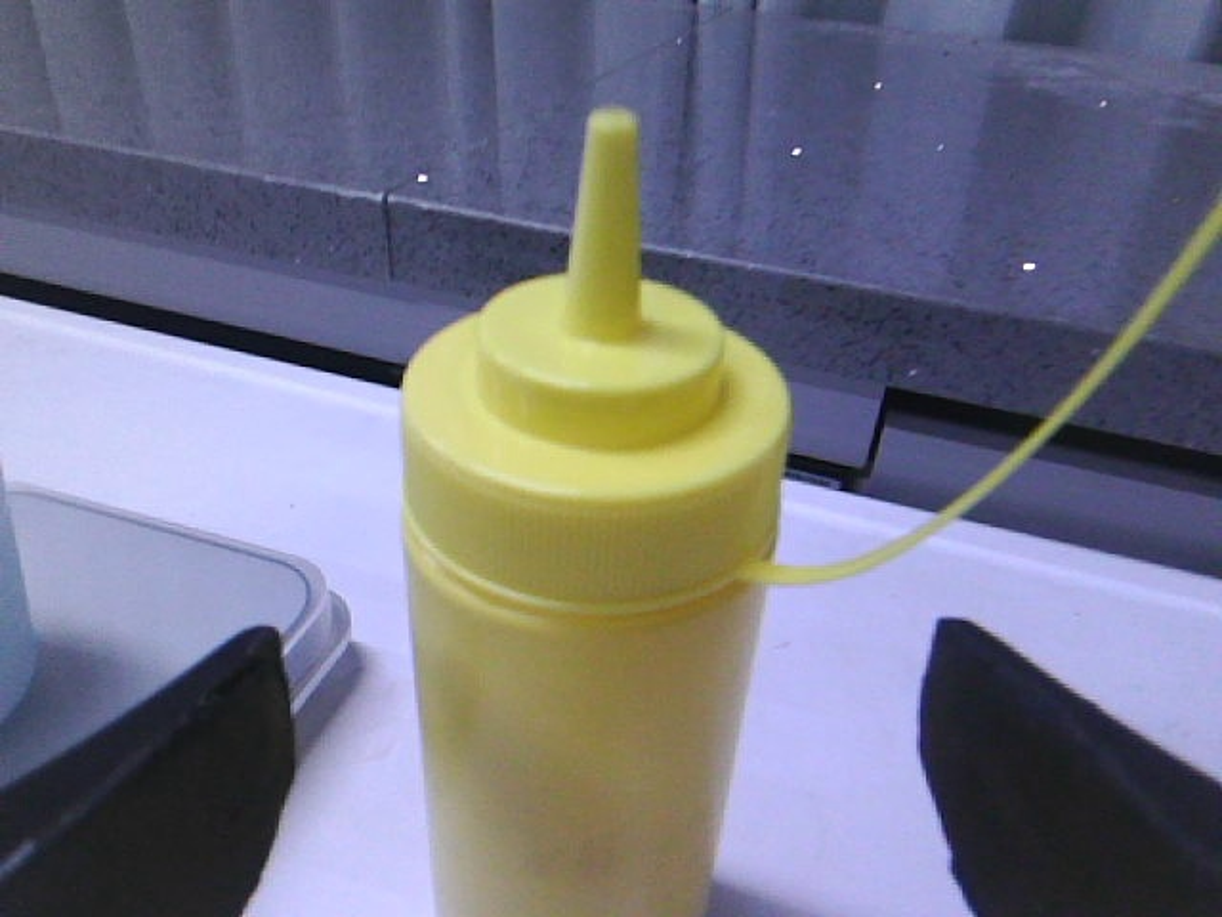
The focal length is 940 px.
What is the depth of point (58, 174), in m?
0.461
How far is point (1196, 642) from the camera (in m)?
0.342
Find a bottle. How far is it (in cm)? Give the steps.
Position in the image: (594, 631)
Endpoints: (403, 512), (778, 512)
Span in pixels = 778 - 403 = 375 px
Physical span: about 5.7 cm
Depth = focal length * physical span / span in pixels = 940 * 5.7 / 375 = 14.3 cm
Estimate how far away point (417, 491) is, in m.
0.137
